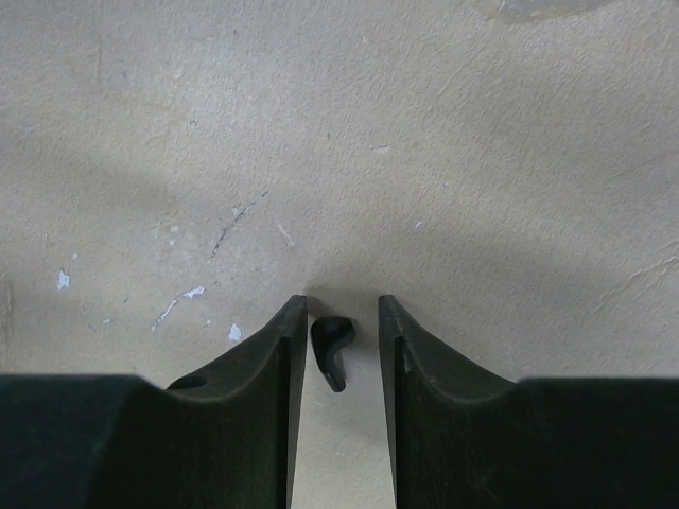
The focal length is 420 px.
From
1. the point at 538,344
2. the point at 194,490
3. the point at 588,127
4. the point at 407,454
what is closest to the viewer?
the point at 194,490

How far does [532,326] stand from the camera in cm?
14.9

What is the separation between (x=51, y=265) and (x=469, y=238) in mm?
159

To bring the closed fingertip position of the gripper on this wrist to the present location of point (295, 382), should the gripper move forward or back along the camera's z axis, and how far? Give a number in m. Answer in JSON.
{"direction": "back", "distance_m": 0.038}

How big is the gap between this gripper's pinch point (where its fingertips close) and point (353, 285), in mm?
8

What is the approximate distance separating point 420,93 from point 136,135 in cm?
9.7

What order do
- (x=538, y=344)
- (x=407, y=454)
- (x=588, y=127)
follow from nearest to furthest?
(x=407, y=454) < (x=588, y=127) < (x=538, y=344)

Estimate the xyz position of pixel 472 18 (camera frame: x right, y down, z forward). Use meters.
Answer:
(0.037, -0.071, 0.122)

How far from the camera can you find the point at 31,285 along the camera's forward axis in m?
0.17

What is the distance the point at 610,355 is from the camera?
0.491 ft

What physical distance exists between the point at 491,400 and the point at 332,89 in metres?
0.11

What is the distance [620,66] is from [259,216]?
0.400ft

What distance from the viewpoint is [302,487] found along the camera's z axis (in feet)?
0.60

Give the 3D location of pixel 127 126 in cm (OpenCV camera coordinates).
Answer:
(-7.5, -4.6, 14.2)

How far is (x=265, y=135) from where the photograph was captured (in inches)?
5.44

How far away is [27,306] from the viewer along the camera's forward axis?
0.554 ft

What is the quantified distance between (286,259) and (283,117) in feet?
0.16

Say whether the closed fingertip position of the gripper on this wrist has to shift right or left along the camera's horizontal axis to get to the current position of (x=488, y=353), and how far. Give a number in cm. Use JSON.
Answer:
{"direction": "right", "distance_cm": 5.4}

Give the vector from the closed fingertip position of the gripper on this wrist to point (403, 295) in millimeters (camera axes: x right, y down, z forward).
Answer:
(22, -3, 1)

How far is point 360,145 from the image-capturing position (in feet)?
0.45

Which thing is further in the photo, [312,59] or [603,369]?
[603,369]

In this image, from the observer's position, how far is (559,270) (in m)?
0.14

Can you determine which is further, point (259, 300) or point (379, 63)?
point (259, 300)

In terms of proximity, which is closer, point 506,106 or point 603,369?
point 506,106

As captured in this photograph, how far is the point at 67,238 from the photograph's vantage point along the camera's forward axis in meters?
0.16

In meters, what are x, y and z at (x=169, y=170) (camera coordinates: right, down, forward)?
(-0.062, -0.031, 0.145)

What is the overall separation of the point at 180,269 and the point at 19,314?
0.08 meters
